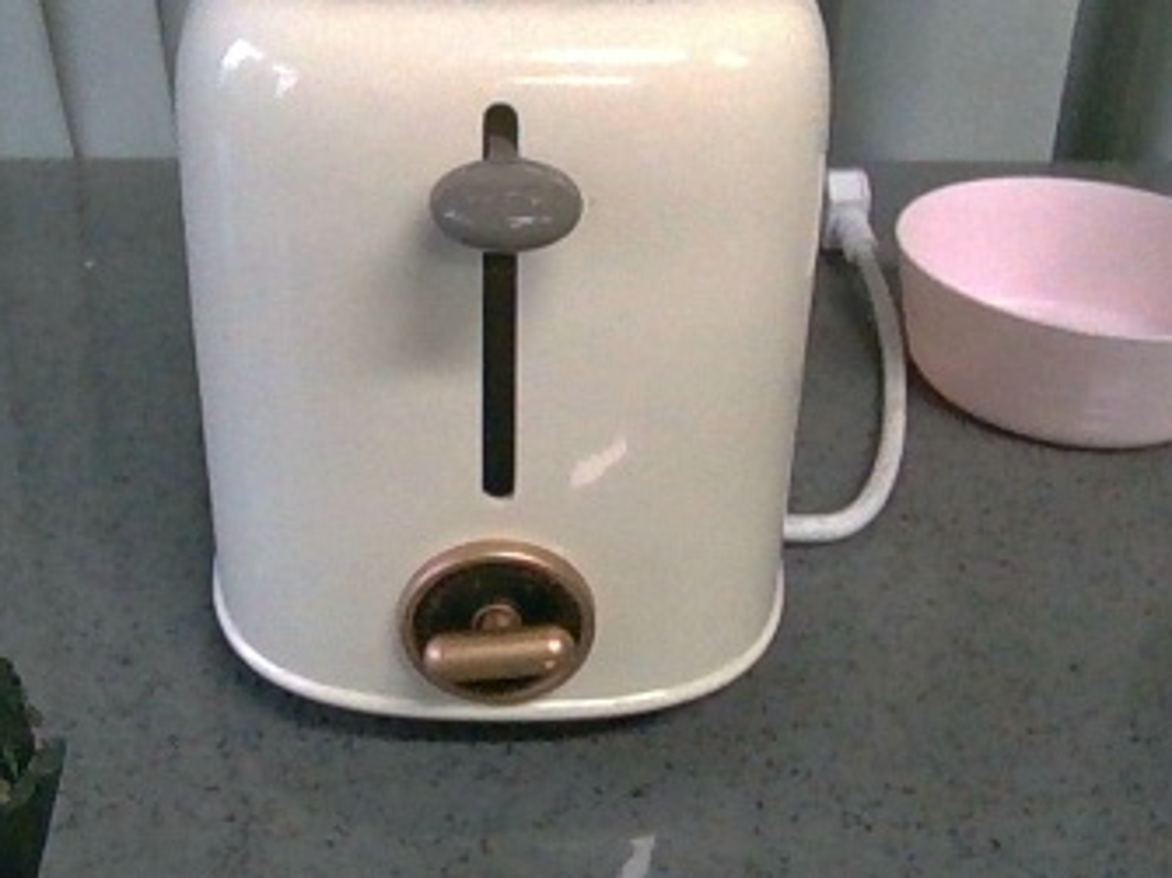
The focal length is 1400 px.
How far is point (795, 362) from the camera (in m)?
0.27
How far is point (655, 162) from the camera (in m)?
0.23
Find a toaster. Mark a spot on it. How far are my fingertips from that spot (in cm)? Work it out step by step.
Where the fingertips would meet: at (590, 679), depth ≈ 10.2 cm
Toaster: at (505, 190), depth ≈ 21.5 cm
Ahead = object depth − fingertip depth = 21.5 − 10.2 = 11.3 cm
Right of the fingertips ≈ -0.3 cm
Down from the fingertips ≈ -5.1 cm
Total distance = √(ahead² + right² + down²) = √(11.3² + (-0.3)² + (-5.1)²) = 12.4 cm
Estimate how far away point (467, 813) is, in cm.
28.7
